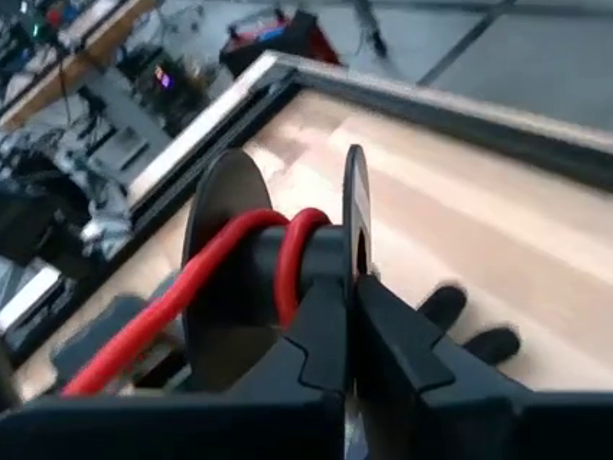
Question: camera to the spot at (462,219) distance pls
Give it in centimeters.
Answer: around 34.5 cm

Question: Measure how far the spot at (462,219) and the spot at (404,160) are from each other. Give it in centimeters.
Answer: around 9.5 cm

Question: Can you tell me whether the spot at (393,450) or the spot at (404,160) is closer to the camera?
Answer: the spot at (393,450)

Question: Is the spot at (429,404) at less than 7.5 cm from the camera?
Answer: yes

Question: What depth does the camera see the spot at (504,5) at, in centimeters?
Answer: around 183.4 cm

Question: Along the viewing direction, how far away is the spot at (342,49), in centimeters?
Answer: around 237.6 cm

Question: Compute the depth of the spot at (160,218) in camera coordinates. Give it in centimeters.
Answer: around 58.6 cm

